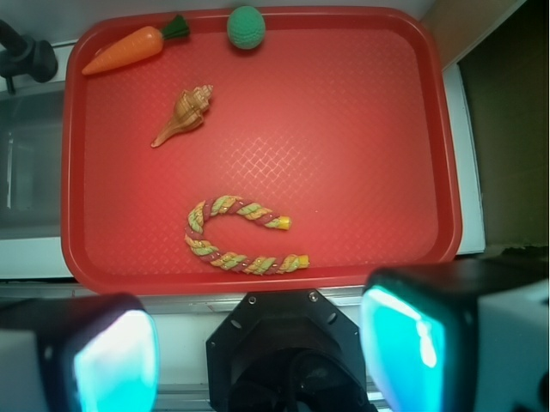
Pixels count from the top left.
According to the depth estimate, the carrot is 27.9 centimetres from the camera.
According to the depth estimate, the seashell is 26.7 centimetres from the camera.
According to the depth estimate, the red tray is 29.3 centimetres from the camera.
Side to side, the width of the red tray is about 24.9 centimetres.
